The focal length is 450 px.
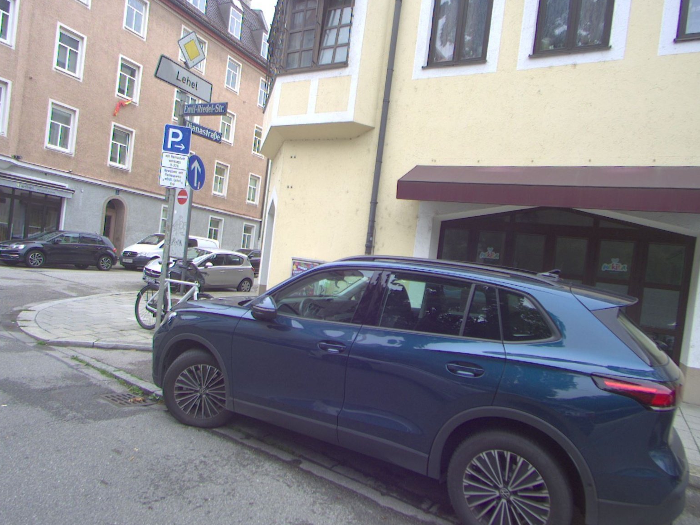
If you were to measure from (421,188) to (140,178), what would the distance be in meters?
21.0

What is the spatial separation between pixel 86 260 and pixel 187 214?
25.0 ft

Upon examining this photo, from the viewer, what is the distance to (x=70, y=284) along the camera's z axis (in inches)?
489

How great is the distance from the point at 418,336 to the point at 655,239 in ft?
19.5

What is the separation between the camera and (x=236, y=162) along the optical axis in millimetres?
30611

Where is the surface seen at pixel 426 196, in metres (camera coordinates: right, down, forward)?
(1.29, -1.07, 7.62)

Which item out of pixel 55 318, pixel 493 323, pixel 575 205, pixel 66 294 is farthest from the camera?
pixel 66 294

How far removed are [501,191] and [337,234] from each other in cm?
349

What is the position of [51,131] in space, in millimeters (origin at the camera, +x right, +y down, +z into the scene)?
(-13924, -5859, 20568)

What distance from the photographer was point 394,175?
346 inches

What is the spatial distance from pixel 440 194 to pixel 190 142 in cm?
413

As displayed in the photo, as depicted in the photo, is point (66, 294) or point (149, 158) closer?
point (66, 294)

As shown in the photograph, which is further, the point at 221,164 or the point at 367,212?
the point at 221,164

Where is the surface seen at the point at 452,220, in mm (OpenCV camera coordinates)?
(1945, -773, 8605)

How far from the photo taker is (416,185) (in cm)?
767

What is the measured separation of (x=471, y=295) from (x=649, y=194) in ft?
15.5

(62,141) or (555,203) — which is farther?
(62,141)

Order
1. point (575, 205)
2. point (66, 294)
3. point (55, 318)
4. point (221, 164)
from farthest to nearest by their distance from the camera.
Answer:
point (221, 164) → point (66, 294) → point (55, 318) → point (575, 205)

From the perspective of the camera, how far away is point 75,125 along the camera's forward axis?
823 inches

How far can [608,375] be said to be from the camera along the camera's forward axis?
248cm

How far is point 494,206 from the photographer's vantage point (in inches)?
310

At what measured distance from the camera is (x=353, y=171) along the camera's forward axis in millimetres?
9195

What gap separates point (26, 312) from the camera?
796 centimetres
